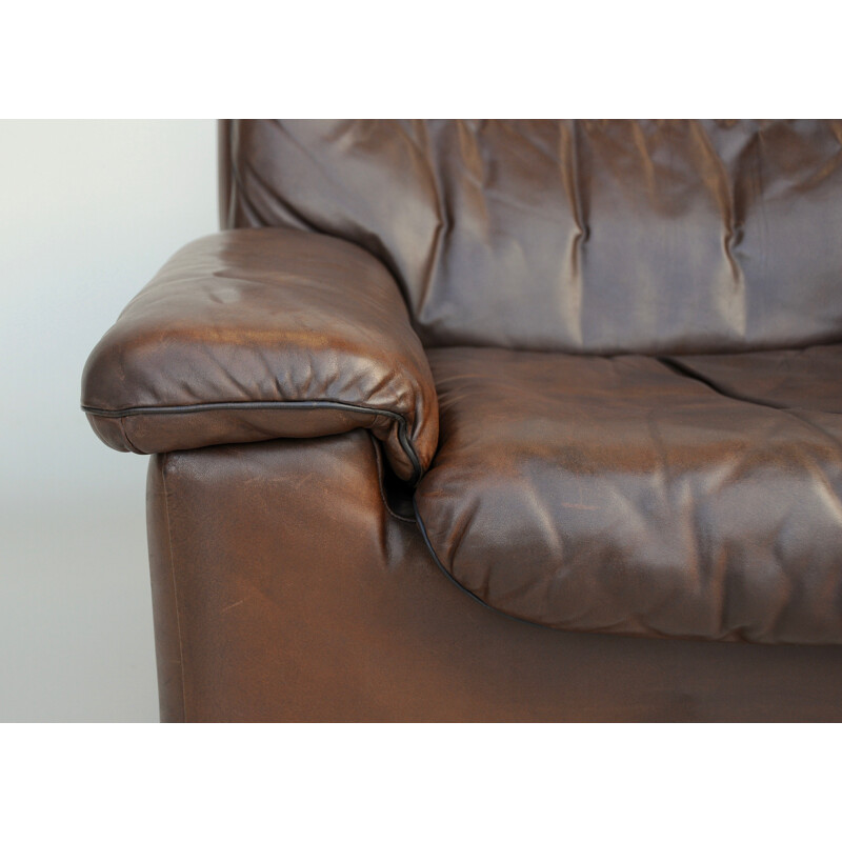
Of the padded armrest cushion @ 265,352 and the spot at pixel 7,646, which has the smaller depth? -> That's the padded armrest cushion @ 265,352.
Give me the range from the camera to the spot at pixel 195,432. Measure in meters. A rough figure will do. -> Looks like 1.05 m.
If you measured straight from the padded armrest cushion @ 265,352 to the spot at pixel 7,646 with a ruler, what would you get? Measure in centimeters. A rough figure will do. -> Looks like 55 cm.
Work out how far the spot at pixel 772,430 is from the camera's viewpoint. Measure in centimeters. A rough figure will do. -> Roughly 111 cm from the viewpoint.
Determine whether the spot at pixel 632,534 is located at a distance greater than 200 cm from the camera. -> no
